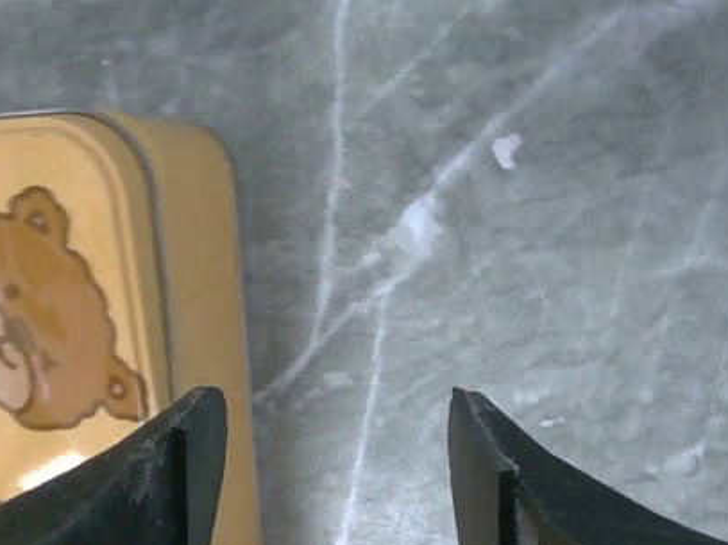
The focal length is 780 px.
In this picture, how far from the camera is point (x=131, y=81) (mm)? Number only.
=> 247
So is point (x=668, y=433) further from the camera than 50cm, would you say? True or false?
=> false
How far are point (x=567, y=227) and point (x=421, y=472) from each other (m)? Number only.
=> 0.088
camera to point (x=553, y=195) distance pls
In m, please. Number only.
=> 0.223
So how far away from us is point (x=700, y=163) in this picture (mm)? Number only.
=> 213
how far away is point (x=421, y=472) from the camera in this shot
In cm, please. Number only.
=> 24.3
